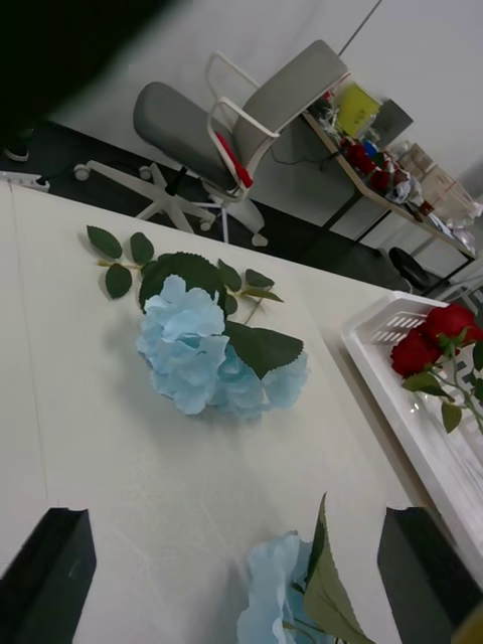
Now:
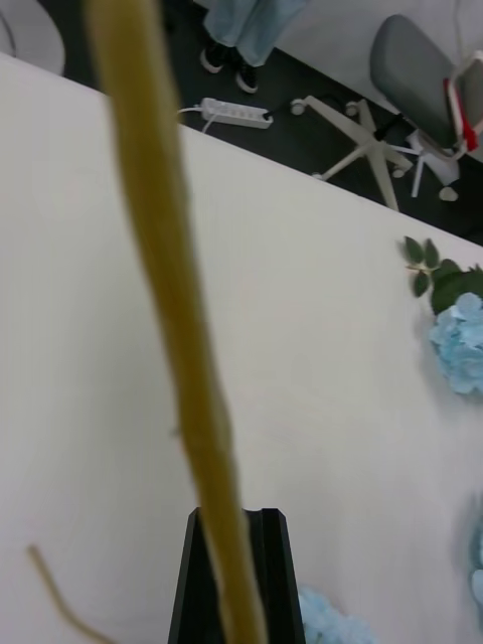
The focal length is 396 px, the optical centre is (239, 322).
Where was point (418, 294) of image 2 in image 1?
[114, 295]
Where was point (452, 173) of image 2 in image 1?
[258, 222]
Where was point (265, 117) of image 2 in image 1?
[40, 182]
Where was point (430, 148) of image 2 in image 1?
[217, 193]
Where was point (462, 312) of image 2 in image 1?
[166, 302]
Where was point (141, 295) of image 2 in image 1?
out of view
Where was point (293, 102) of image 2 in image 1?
[75, 168]
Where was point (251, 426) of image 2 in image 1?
out of view
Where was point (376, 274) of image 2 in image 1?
[33, 273]
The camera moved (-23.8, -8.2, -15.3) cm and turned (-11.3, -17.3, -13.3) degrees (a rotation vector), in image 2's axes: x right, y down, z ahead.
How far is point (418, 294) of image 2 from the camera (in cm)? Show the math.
In image 1: (114, 295)
Lens distortion: small
With the camera's turn undone = (114, 295) rotated by (11.3, 17.3, 13.3) degrees = (253, 203)
Shift in x = 253 - 418 = -165 px
Pixels from centre = 253 - 239 = 14 px
Depth = (focal length * move right - pixels from centre * move ahead) / shift = (396 * (-23.8) - 14 * (-15.3)) / (-165) = (-9424.8 - (-214.2)) / (-165) = -9210.6 / (-165) = 55.8 cm
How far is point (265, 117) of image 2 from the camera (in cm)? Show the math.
In image 1: (40, 182)
Lens distortion: small
With the camera's turn undone = (40, 182) rotated by (11.3, 17.3, 13.3) degrees = (206, 74)
Shift in x = 206 - 265 = -59 px
Pixels from centre = 206 - 239 = -33 px
Depth = (focal length * move right - pixels from centre * move ahead) / shift = (396 * (-23.8) - (-33) * (-15.3)) / (-59) = (-9424.8 - 504.9) / (-59) = -9929.7 / (-59) = 168.3 cm
